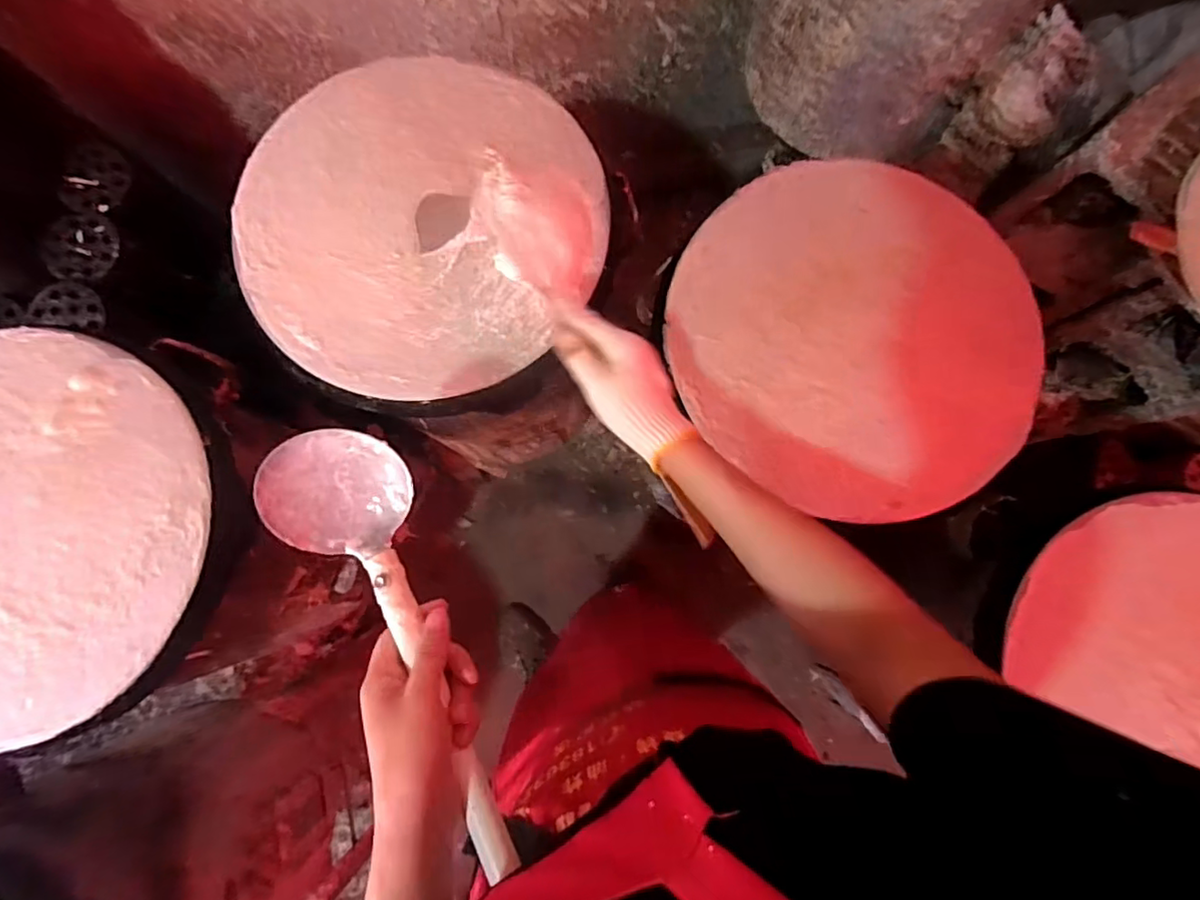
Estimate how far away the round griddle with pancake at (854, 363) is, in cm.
56.8
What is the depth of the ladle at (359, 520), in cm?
37.5
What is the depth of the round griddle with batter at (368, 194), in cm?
58.7
